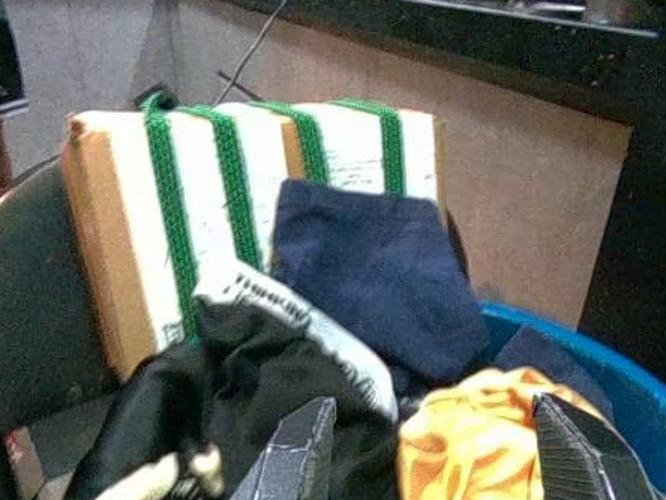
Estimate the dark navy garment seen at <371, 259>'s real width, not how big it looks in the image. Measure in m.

about 0.153 m

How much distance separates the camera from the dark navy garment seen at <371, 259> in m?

about 0.377 m

